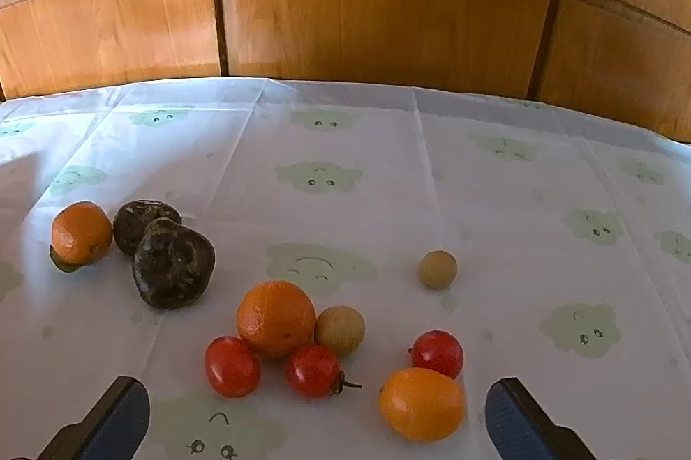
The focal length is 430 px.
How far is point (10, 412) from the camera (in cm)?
18.0
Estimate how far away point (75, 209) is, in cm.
24.3
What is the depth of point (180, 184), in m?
0.324
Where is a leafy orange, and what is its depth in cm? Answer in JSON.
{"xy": [82, 233], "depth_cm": 23.8}
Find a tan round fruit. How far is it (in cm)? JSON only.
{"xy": [340, 330], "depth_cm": 21.4}
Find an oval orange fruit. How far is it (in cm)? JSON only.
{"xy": [421, 405], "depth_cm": 17.5}
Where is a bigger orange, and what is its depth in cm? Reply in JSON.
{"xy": [275, 318], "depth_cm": 20.3}
